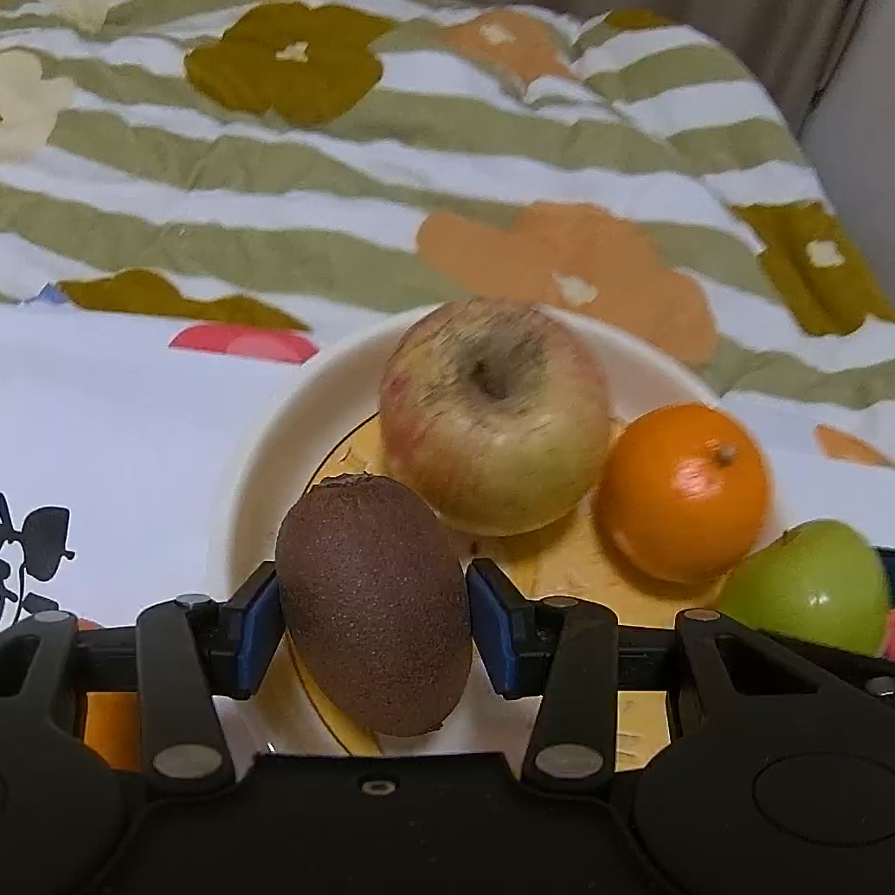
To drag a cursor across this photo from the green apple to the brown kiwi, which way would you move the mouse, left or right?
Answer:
left
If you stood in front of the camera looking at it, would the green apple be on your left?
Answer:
yes
